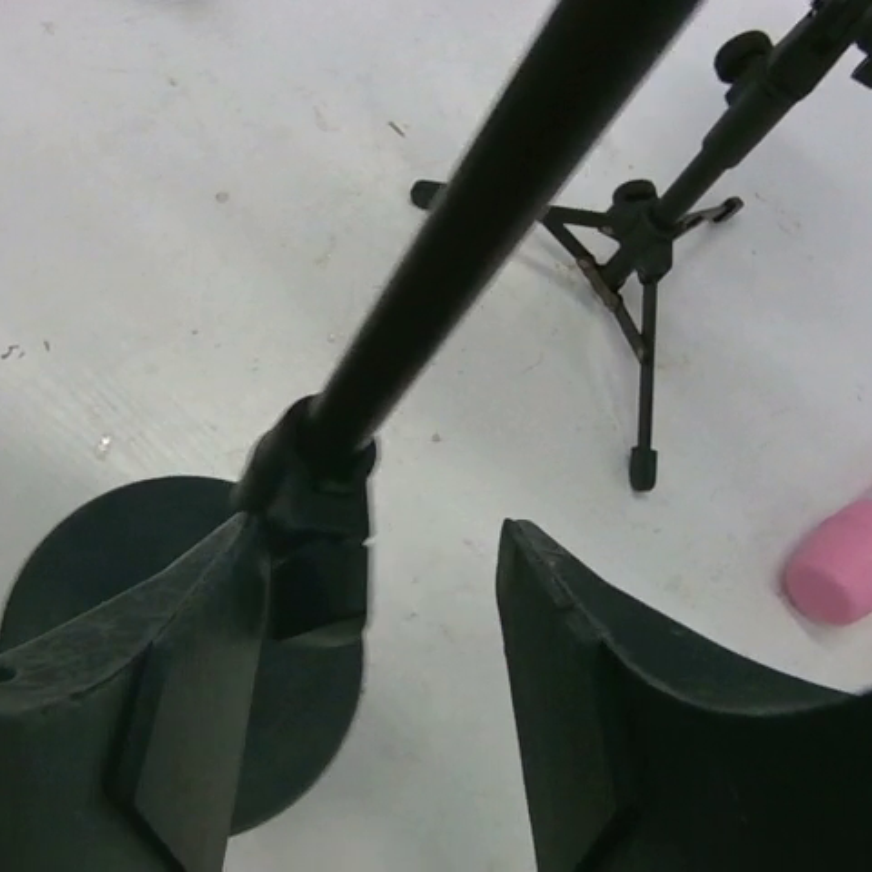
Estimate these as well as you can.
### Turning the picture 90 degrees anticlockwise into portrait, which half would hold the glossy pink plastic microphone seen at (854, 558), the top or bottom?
Top.

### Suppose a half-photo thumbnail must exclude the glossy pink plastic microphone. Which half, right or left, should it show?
Left.

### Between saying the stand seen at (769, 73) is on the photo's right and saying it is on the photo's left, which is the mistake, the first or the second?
The second.

